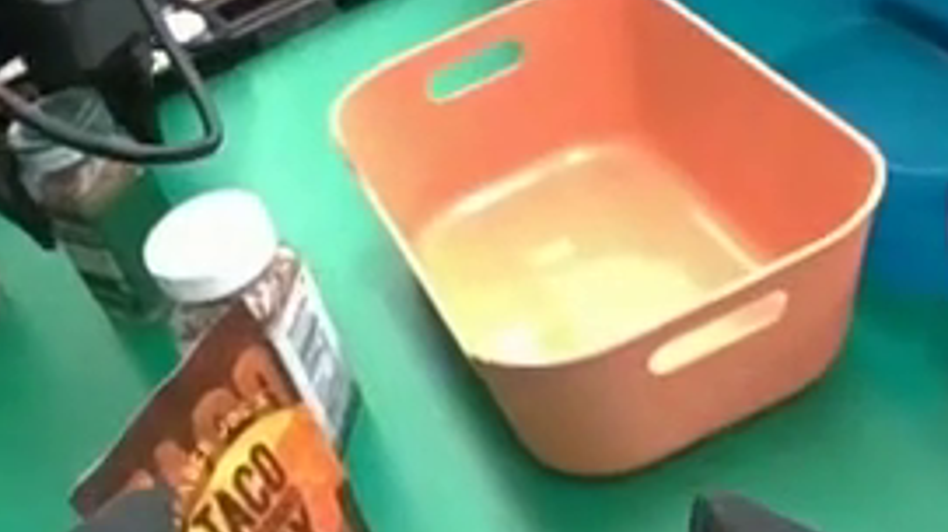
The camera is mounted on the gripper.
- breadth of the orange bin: 6.7 in.
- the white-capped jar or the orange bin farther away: The orange bin.
